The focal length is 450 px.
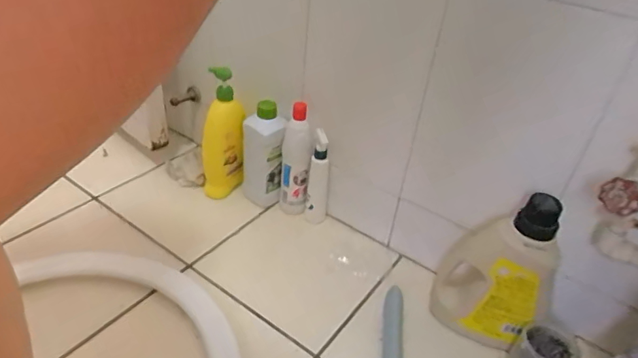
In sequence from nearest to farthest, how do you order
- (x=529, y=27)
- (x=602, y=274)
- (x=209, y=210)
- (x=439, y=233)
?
1. (x=529, y=27)
2. (x=602, y=274)
3. (x=439, y=233)
4. (x=209, y=210)

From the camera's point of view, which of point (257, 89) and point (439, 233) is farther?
point (257, 89)

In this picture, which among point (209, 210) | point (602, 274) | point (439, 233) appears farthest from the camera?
point (209, 210)

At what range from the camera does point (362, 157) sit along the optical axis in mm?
950

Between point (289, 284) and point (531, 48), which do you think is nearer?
point (531, 48)

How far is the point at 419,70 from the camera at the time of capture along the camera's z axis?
882 mm

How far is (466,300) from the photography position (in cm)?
73.2

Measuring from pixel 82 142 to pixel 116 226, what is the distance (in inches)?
34.75

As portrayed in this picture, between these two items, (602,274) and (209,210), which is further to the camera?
(209,210)

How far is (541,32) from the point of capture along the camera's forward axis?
0.497 metres

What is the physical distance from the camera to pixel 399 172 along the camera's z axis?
0.875 metres

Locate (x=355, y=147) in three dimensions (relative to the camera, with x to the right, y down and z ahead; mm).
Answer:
(78, -67, 965)

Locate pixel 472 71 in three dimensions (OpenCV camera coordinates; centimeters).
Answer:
(25.9, -18.1, 76.6)

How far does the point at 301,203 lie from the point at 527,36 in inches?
23.06

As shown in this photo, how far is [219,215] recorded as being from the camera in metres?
1.055

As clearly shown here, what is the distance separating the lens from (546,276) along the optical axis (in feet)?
2.160

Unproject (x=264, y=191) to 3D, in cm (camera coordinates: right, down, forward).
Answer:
(-12.1, 2.7, 100.5)

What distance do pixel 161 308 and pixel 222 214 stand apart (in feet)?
1.021

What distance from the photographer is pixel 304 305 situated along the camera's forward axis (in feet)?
2.676

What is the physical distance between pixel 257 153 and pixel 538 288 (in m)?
0.589

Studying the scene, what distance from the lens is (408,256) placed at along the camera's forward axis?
0.912 meters

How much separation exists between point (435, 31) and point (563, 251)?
1.414ft

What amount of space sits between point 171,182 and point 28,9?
3.317 feet
